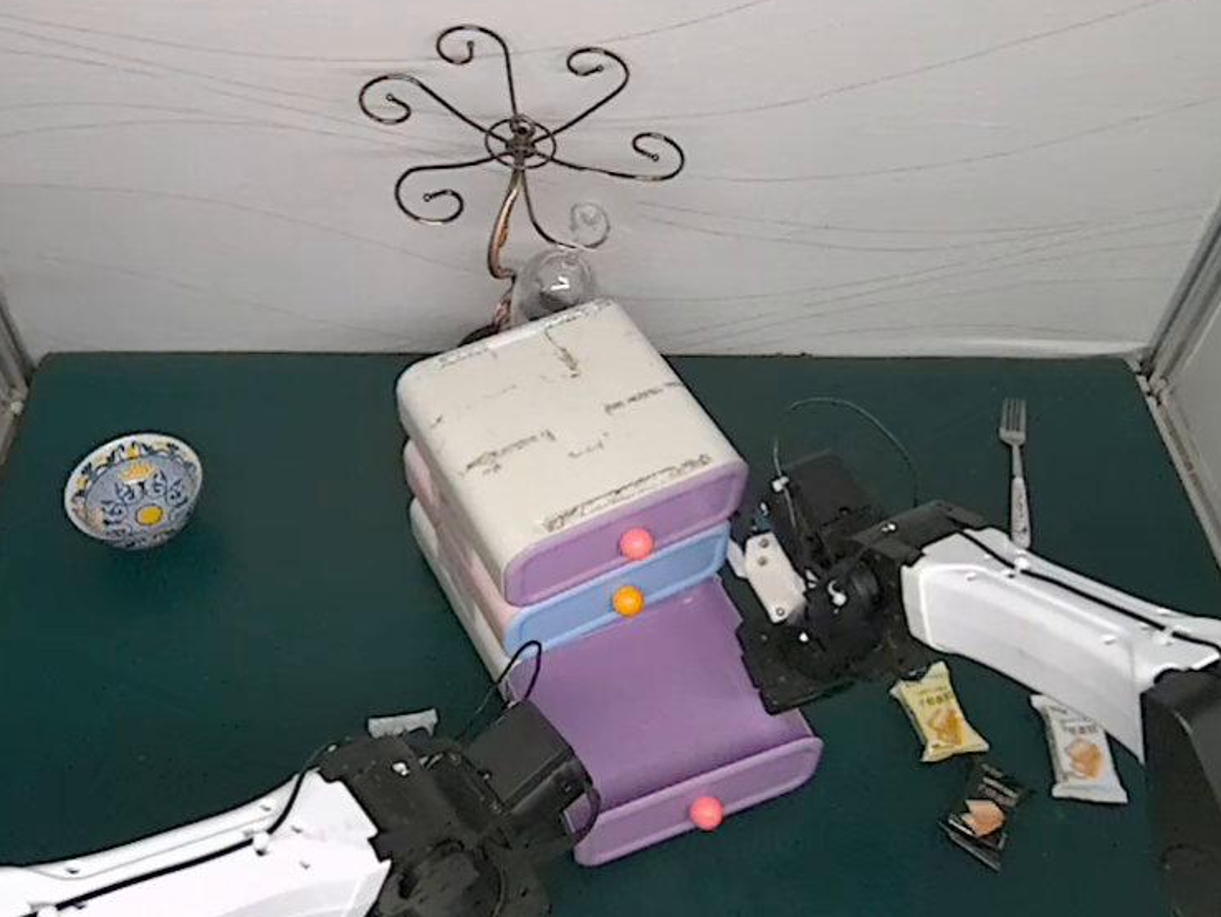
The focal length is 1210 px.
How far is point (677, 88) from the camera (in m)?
1.006
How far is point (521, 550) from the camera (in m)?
0.816
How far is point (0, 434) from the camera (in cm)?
123.1
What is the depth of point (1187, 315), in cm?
120.0
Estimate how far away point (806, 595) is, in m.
0.737
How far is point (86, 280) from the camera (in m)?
1.166
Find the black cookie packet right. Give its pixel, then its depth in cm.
(980, 823), 91.0 cm
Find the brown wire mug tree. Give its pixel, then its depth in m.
(530, 154), 0.943 m
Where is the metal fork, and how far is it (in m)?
(1015, 419), 1.197 m
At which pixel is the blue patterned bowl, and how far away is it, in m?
(131, 490), 1.103 m
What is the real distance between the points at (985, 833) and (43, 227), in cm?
96.2
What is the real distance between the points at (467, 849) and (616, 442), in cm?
35.3
